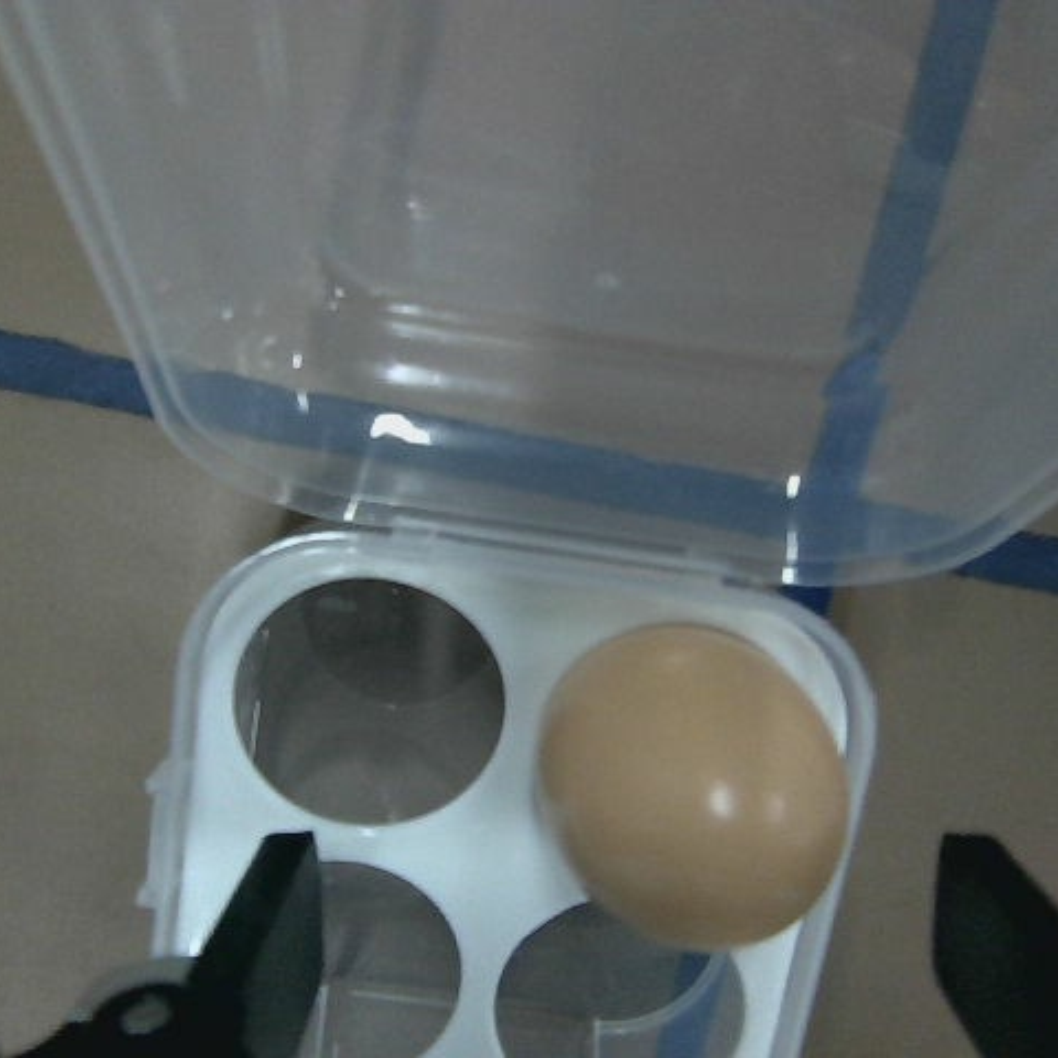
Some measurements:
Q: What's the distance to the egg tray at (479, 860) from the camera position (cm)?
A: 16.3
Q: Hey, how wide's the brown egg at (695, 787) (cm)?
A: 3.9
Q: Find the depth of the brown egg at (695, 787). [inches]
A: 5.1
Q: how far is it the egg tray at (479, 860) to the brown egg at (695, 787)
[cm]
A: 4.8
